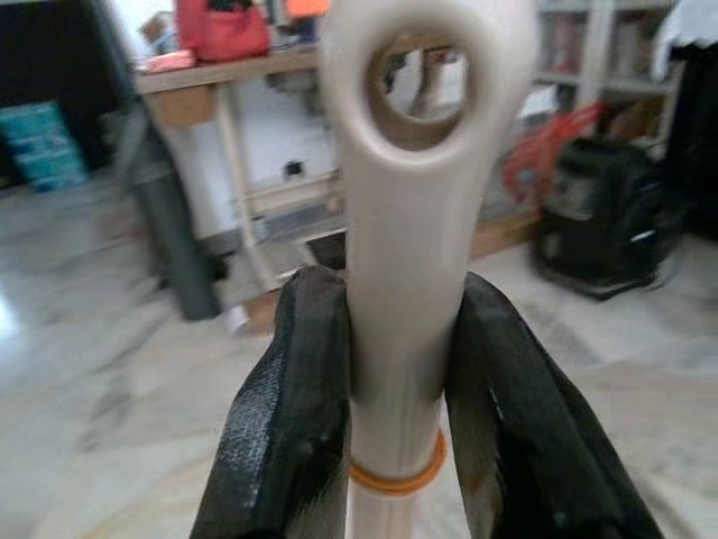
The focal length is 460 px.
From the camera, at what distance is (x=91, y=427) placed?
1.06 m

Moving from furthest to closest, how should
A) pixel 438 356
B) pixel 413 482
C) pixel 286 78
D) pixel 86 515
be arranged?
pixel 286 78 → pixel 86 515 → pixel 413 482 → pixel 438 356

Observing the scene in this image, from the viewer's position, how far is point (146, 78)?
0.99 meters

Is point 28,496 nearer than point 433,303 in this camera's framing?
No

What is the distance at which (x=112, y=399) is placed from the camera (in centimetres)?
113.2

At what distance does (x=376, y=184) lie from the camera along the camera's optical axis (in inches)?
2.51

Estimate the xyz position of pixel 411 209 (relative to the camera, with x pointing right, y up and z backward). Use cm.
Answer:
(0.7, 0.8, -6.4)

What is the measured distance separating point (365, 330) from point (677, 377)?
46.87 inches

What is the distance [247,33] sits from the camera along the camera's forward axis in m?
1.12

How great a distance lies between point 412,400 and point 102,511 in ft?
3.46

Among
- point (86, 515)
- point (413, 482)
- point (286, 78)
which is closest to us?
point (413, 482)

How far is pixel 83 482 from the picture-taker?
94.2 cm

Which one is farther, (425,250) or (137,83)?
(137,83)

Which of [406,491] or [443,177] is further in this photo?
[406,491]

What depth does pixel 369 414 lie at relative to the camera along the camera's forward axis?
0.09 m

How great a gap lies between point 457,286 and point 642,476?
39.98 inches

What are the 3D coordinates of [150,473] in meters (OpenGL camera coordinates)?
(-0.443, -0.426, -0.944)

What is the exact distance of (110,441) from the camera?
1020 mm

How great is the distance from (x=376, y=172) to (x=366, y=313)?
2.6cm

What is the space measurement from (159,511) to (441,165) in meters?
1.03

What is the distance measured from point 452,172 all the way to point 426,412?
0.174ft

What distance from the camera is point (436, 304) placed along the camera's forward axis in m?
0.08

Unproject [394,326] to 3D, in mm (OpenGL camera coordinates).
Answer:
(5, -10, -77)
